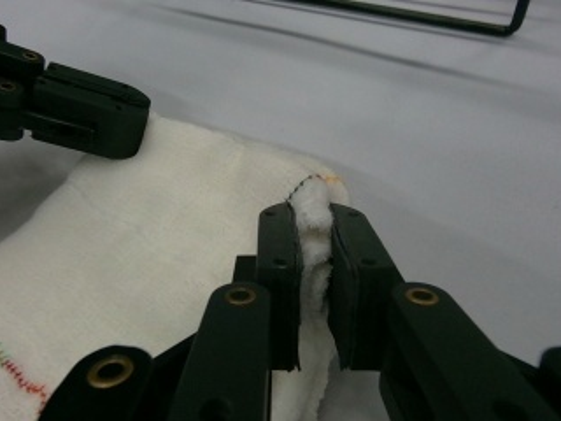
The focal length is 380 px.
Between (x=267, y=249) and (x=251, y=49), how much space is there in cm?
15.2

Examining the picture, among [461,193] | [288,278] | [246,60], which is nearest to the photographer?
[288,278]

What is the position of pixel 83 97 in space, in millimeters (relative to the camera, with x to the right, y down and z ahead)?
(-75, -43, 143)

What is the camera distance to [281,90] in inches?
7.00

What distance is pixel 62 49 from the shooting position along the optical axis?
0.25 m

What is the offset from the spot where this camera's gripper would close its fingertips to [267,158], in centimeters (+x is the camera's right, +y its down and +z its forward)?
(-1.2, -2.3, 0.9)

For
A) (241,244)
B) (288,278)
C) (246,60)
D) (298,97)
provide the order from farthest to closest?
(246,60)
(298,97)
(241,244)
(288,278)

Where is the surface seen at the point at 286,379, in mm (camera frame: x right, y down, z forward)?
(1, 38, 85)

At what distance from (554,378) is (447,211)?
8.0cm

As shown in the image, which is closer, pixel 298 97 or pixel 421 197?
pixel 421 197

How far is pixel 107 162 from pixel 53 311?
6.3 cm

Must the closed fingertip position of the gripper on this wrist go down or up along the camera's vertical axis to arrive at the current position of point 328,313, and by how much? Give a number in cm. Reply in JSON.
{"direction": "down", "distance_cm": 1.8}

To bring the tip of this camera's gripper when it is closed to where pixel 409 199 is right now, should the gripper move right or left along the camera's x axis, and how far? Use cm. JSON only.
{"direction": "right", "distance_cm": 3.8}

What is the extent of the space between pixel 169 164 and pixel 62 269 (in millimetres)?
55

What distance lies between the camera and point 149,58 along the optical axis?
220mm

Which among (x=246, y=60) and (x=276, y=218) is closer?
(x=276, y=218)

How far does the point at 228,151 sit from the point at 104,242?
5.4 centimetres

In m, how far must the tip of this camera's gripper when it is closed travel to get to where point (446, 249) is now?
0.05

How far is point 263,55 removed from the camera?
194mm

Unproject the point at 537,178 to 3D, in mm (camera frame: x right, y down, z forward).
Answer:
(85, -11, 126)

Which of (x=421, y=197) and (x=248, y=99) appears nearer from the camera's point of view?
(x=421, y=197)

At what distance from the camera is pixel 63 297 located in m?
0.13

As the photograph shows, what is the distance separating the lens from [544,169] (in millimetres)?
126

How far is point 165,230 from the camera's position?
0.12m

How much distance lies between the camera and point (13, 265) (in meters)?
0.14

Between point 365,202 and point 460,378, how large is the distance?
0.09m

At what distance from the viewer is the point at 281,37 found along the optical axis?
0.20 meters
